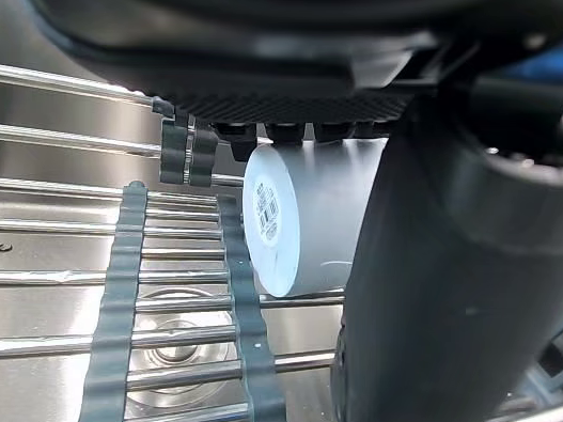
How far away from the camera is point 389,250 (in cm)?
5.6

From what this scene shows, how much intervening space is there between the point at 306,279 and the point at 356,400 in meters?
0.047

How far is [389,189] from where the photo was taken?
5.4 centimetres

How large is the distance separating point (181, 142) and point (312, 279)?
8.9 centimetres

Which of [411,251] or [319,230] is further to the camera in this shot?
[319,230]

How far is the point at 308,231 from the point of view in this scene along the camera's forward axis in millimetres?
105

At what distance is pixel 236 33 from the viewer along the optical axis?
0.151ft

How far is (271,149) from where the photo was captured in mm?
115

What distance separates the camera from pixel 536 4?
3.9 cm

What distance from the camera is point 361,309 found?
0.065 meters

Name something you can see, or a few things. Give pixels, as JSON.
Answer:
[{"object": "rack", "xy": [43, 346]}]

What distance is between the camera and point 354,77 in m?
0.052

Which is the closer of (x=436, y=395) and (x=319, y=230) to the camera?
(x=436, y=395)

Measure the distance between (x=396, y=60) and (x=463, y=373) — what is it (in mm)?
55

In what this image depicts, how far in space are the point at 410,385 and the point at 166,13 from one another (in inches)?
2.94

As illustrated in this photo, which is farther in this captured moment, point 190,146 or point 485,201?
point 190,146

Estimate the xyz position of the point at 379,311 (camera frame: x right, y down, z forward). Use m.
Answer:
(0.019, 0.019, 0.060)

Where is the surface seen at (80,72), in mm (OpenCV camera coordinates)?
(-167, -116, 272)
